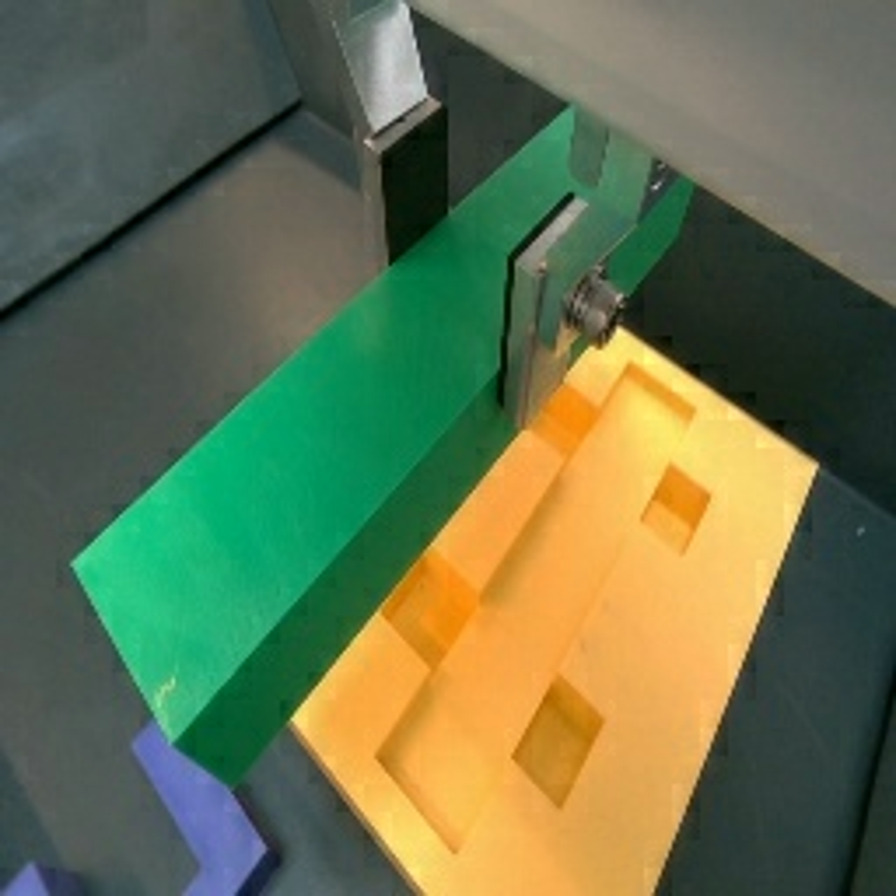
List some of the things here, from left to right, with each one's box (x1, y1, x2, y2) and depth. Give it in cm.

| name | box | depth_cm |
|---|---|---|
| purple plastic block | [133, 724, 280, 896] | 21.2 |
| yellow board with slots | [290, 332, 816, 896] | 22.6 |

